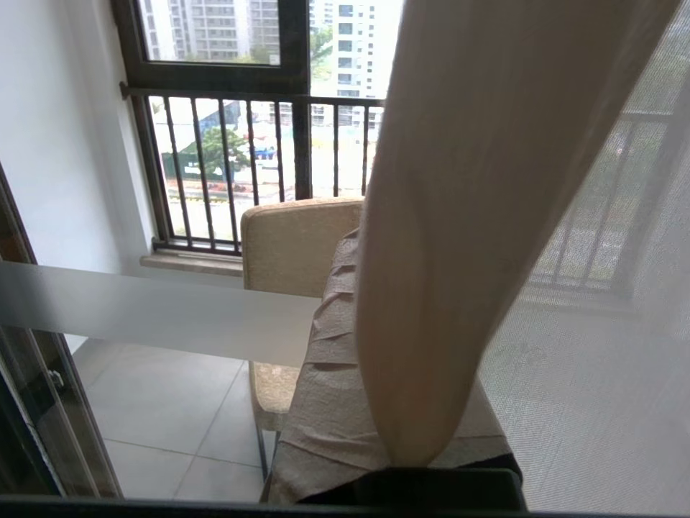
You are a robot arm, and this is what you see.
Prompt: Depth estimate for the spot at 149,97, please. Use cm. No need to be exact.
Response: around 197 centimetres

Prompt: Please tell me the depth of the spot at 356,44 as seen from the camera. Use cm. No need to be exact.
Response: around 175 centimetres

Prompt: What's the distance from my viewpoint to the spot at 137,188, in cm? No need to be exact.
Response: around 209 centimetres

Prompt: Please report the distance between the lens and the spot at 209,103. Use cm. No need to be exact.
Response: around 194 centimetres

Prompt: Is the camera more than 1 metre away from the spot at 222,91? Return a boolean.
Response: true

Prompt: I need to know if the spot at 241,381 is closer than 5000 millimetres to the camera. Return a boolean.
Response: true

